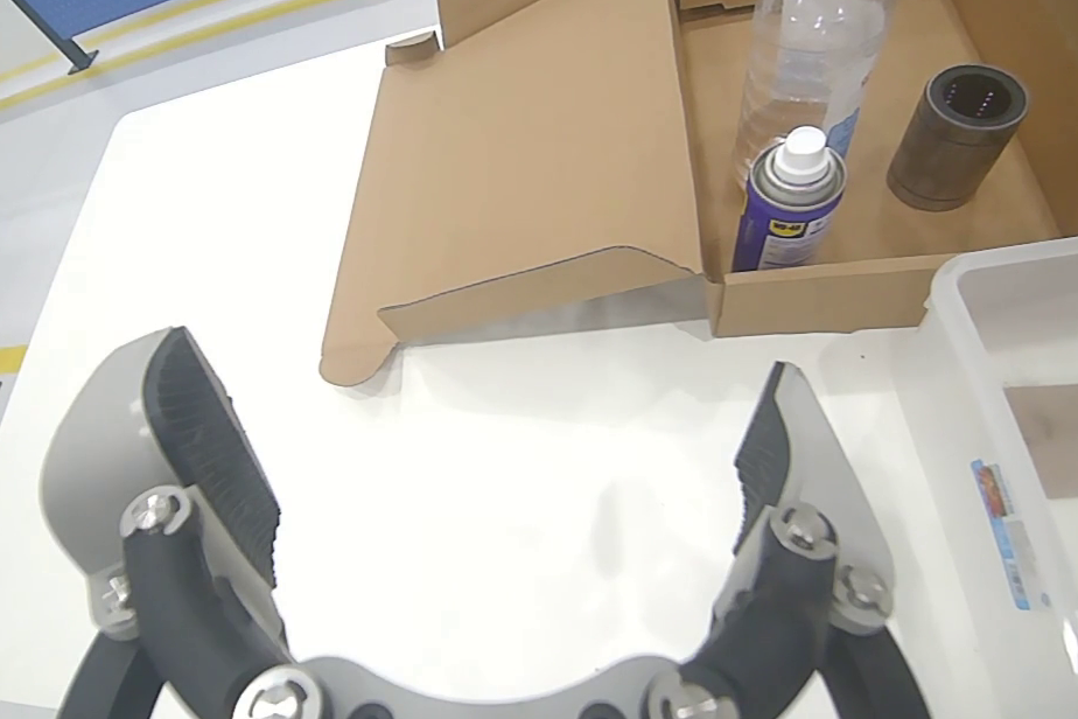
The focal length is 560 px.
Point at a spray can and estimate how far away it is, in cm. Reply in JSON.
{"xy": [795, 185], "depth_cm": 26.0}
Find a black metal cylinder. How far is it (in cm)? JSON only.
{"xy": [971, 107], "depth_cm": 29.9}
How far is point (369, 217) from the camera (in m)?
0.46
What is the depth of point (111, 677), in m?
0.07
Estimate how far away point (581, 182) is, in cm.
35.6
